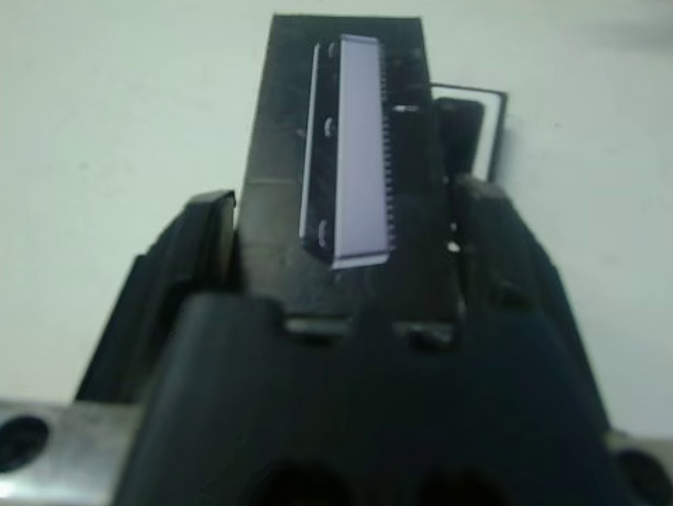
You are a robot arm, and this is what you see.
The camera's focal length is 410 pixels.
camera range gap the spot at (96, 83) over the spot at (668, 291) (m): 0.132
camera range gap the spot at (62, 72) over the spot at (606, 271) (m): 0.136
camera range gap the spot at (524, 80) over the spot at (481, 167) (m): 0.066
